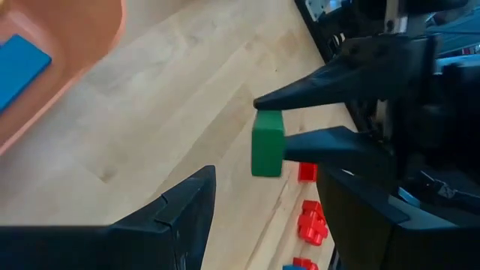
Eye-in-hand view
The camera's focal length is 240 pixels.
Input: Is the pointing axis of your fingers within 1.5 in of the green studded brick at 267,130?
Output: Yep.
